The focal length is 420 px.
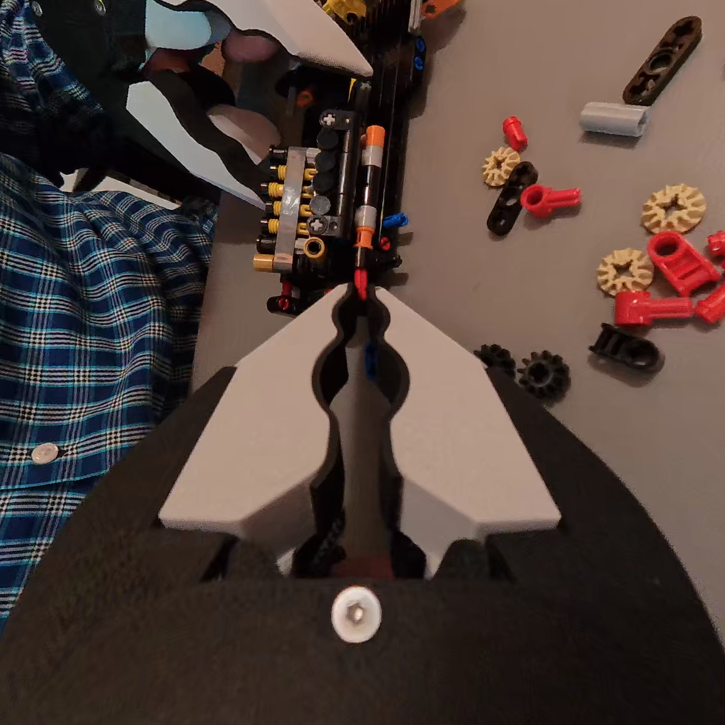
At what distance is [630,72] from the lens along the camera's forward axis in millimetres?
111

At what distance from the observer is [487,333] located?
0.437ft

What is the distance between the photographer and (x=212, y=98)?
203mm

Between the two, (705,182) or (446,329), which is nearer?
(705,182)

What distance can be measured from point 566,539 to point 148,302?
0.25 m

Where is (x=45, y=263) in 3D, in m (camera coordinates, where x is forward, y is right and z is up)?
(0.224, -0.174, 0.056)

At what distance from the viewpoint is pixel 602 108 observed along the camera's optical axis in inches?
4.28

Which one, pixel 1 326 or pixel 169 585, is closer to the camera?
pixel 169 585

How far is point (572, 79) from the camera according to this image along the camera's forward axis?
0.400 ft

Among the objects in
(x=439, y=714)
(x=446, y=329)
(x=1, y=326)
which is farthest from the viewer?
(x=1, y=326)

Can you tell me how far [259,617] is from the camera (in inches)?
2.05

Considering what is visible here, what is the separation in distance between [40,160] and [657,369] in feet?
1.54

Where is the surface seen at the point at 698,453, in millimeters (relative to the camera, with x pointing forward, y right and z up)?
(96, 76, -20)

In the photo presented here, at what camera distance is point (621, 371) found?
4.23 inches

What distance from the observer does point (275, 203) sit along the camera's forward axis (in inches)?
6.45

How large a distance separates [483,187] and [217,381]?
0.11 m

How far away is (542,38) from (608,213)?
0.228ft

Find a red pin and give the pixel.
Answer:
[360, 281]
